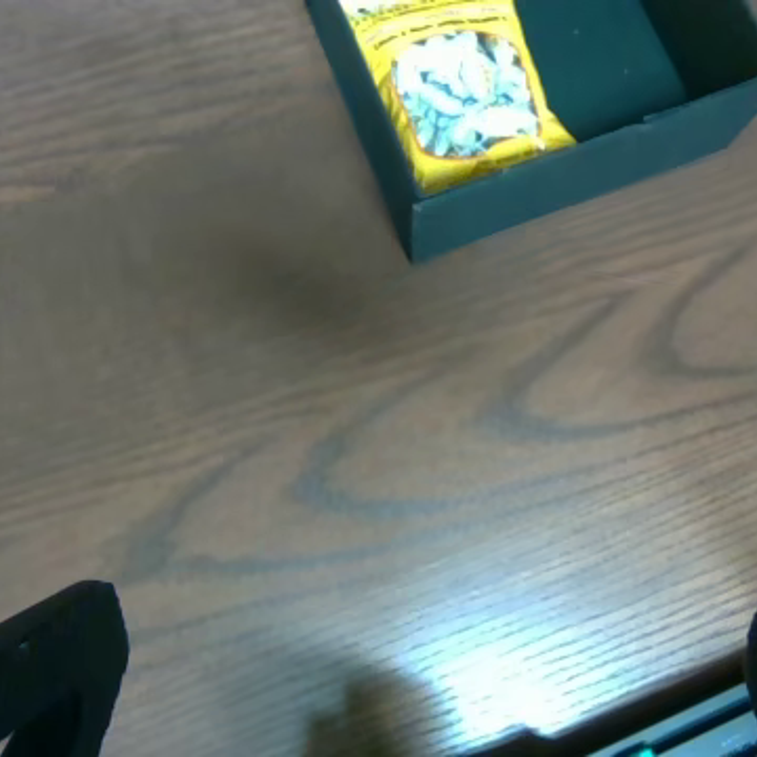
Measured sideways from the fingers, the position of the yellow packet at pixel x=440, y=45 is 0.005 m to the right.
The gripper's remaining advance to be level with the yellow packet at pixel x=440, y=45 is 0.346 m.
